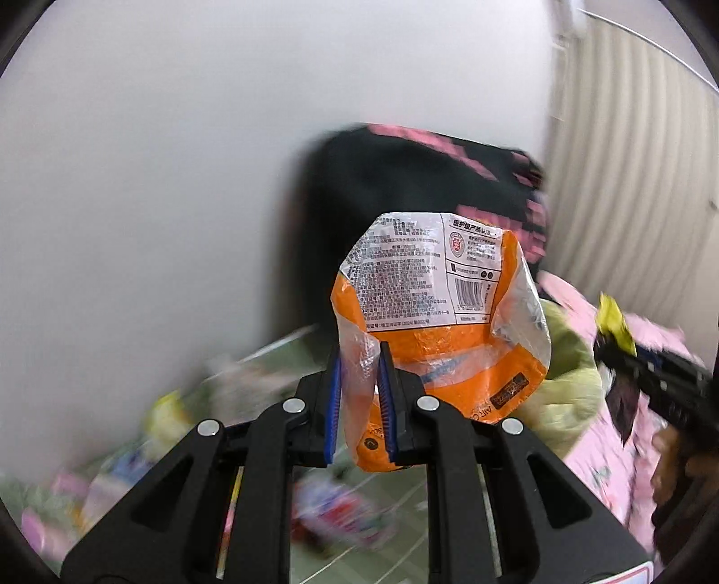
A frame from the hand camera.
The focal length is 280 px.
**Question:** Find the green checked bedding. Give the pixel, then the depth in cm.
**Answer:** <382, 494>, 23.5 centimeters

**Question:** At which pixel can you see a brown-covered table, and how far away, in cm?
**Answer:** brown-covered table not visible

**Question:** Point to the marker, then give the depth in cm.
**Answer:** not in this picture

